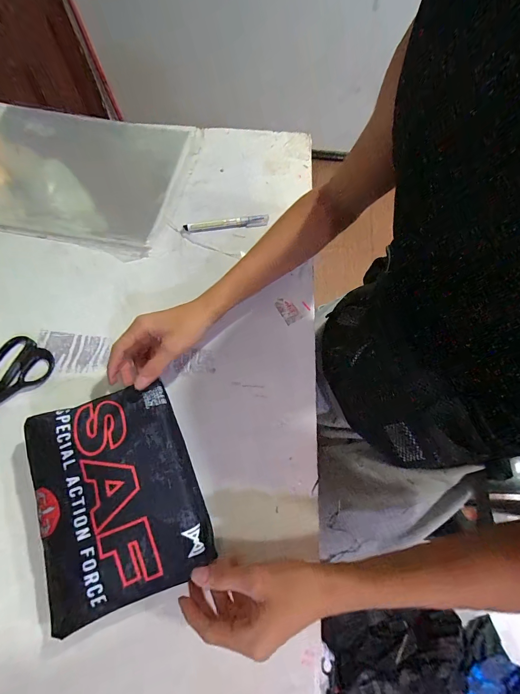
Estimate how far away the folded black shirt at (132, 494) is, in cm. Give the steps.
Edges: (82, 403), (141, 600)
Physical size parallel to the image plane ≈ 21.6 cm
Apparent size = √((141 − 82)² + (600 − 403)²) = 206 px
Focal length ≈ 320 px
Distance from the camera = focal length × physical size ÷ apparent size = 320 × 21.6 ÷ 206 = 33.6 cm
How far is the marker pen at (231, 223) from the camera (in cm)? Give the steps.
Edges: (182, 228), (269, 220)
Physical size parallel to the image plane ≈ 14.2 cm
Apparent size = √((269 − 182)² + (228 − 220)²) = 87 px
Distance from the camera = focal length × physical size ÷ apparent size = 320 × 14.2 ÷ 87 = 52.2 cm
